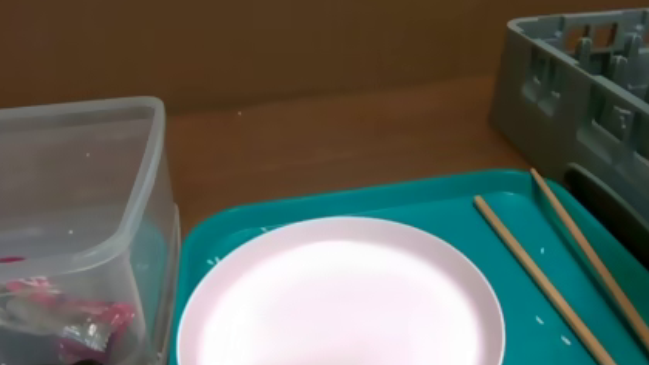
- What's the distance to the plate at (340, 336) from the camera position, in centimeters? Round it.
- The camera is 30 cm from the plate at (340, 336).
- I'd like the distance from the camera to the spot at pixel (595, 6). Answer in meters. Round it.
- The spot at pixel (595, 6) sits about 0.63 m away.
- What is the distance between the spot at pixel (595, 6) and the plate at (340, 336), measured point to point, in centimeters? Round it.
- Somewhere around 57 cm.
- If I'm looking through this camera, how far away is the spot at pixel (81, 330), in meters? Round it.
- Around 0.24 m.
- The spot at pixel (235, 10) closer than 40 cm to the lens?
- no
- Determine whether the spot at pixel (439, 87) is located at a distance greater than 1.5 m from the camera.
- no
